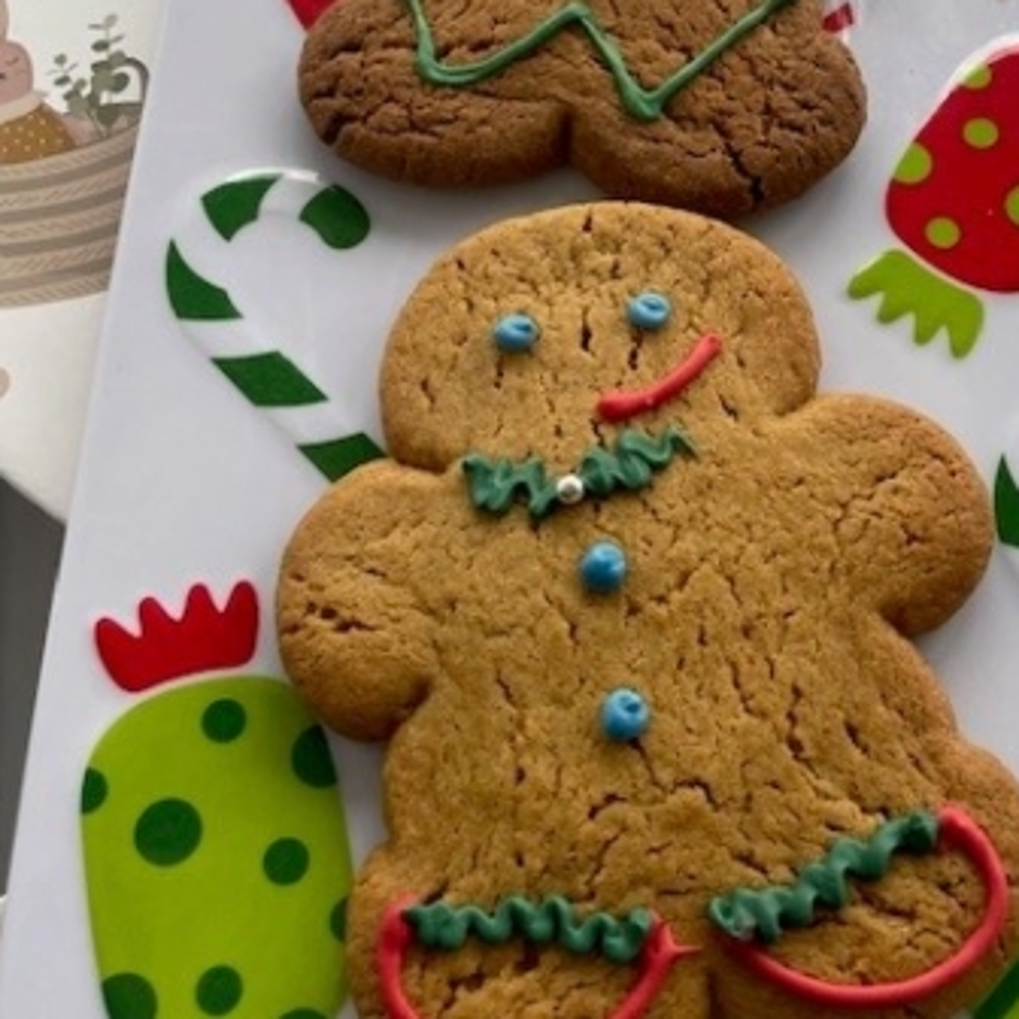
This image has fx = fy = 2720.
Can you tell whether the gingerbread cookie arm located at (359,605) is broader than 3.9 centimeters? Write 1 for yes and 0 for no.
0
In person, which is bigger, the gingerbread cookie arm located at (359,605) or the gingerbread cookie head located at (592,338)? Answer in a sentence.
Setting the gingerbread cookie arm located at (359,605) against the gingerbread cookie head located at (592,338), the bigger one is the gingerbread cookie head.
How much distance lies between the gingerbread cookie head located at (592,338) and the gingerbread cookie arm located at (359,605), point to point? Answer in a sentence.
Going straight from the gingerbread cookie head located at (592,338) to the gingerbread cookie arm located at (359,605) covers 4.5 centimeters.
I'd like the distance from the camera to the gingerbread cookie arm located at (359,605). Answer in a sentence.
The z-distance from the camera to the gingerbread cookie arm located at (359,605) is 32.3 centimeters.
